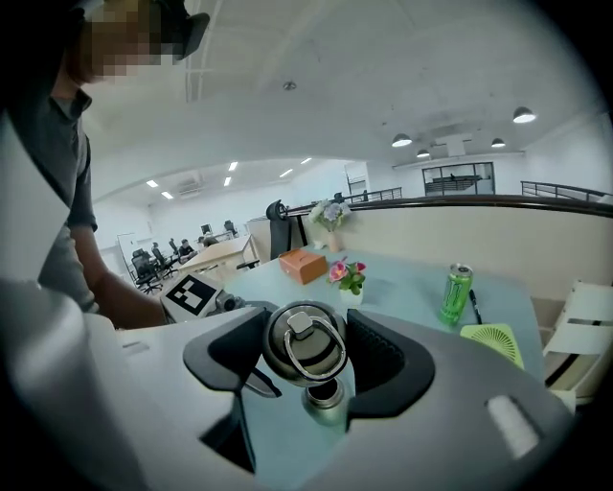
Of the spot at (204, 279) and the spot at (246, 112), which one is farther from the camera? Of the spot at (246, 112) and the spot at (204, 279), the one sitting further away is the spot at (246, 112).
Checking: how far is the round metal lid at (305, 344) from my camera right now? The round metal lid at (305, 344) sits 8.1 cm from the camera.
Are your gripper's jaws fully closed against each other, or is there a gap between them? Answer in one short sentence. There is a gap between the jaws, as they are closed around an object rather than against each other.
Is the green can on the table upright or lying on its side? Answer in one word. Upright
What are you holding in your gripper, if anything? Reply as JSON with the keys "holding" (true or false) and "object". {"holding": true, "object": "round metal lid with a ring handle"}
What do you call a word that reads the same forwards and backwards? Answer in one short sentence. A word that reads the same in both directions is called a palindrome.
